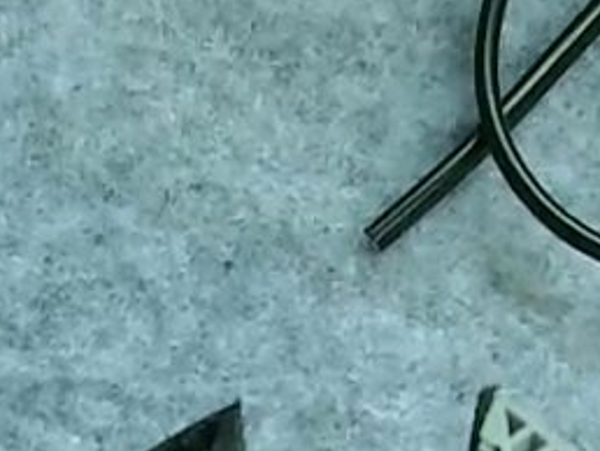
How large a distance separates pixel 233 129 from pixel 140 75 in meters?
0.015

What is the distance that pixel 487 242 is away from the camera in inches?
6.06

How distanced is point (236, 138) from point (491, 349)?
0.158 ft

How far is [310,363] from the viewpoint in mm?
149

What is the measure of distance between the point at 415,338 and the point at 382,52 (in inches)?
1.66

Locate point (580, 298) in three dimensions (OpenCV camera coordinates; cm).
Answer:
(4.1, 1.1, 15.5)

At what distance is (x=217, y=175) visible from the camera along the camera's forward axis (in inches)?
5.93

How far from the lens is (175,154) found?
0.150m

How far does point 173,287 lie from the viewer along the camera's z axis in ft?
0.484

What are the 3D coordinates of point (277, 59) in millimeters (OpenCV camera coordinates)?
(-3, -24, 154)

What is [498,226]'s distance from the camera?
0.155m

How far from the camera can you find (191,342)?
147 millimetres

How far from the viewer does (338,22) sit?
15.6 cm

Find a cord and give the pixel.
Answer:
[570, 45]

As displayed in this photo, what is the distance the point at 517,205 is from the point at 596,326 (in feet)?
0.070
